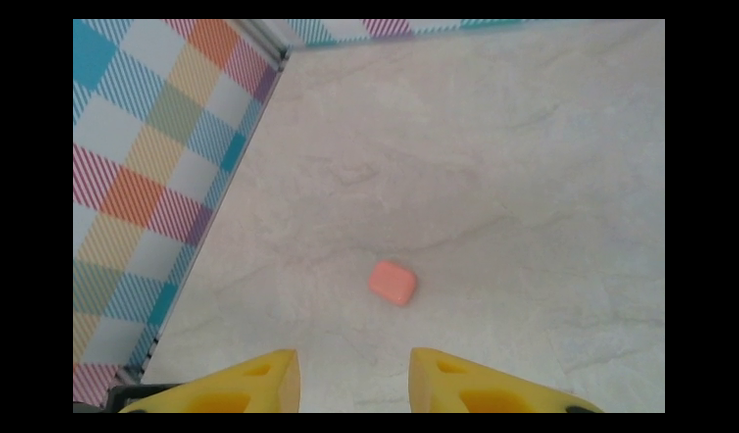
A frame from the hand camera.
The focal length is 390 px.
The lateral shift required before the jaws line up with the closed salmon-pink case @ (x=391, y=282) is 5.1 centimeters right.
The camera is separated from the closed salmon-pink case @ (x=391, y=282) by 47.0 centimeters.
